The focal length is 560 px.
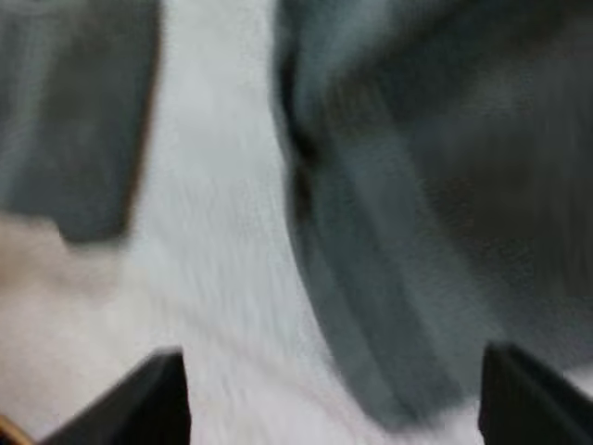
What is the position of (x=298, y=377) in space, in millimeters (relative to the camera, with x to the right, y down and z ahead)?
(-2, 72, 278)

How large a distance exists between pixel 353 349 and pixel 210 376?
0.275 feet

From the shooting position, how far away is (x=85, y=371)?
1.112 feet

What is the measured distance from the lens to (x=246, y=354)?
0.289 meters

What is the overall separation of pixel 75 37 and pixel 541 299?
0.857 feet

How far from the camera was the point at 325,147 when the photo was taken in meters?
0.262

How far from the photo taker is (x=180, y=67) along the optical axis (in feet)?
0.959

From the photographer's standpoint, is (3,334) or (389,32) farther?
(3,334)

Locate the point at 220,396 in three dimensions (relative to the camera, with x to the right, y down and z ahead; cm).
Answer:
(-4.4, 8.7, 29.9)

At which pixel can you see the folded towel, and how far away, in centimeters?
(74,120), 29.9 centimeters

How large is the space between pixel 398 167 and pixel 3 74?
0.743 feet

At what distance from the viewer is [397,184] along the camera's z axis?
0.249 m

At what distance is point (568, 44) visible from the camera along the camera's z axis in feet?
0.710

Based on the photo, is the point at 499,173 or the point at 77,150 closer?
the point at 499,173

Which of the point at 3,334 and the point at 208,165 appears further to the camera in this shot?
the point at 3,334

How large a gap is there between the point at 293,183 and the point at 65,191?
5.08 inches

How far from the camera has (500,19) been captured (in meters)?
0.226

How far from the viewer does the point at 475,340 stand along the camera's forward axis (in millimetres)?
241
